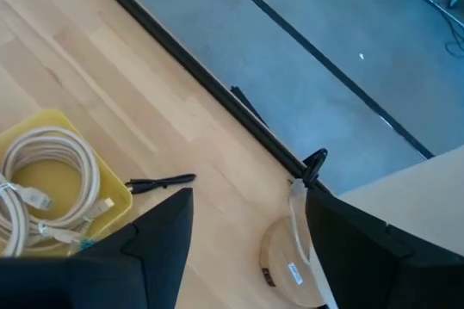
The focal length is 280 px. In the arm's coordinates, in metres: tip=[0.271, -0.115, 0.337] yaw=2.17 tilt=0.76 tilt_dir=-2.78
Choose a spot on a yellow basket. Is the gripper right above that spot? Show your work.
Yellow basket: pixel (46, 175)
Spot straight below the gripper: (182, 246)
Offset right in the image ≈ -0.209 m
Offset up in the image ≈ 0.099 m
Image right, in the arm's axes = (cos(yaw), sin(yaw)) = (cos(2.17), sin(2.17)) = (-0.564, 0.826)
Image up, in the arm's axes = (-sin(yaw), cos(yaw)) = (-0.826, -0.564)
Move = offset right * image right + offset up * image up = -0.209 * (-0.564, 0.826) + 0.099 * (-0.826, -0.564) = (0.036, -0.228) m
Target = tip + move = (0.271, -0.115) + (0.036, -0.228) = (0.307, -0.343) m
Length of the move = sqrt(0.036^2 + (-0.228)^2) = 0.231 m
Lined up (within 0.02 m)? 0.231 >= 0.02, so no
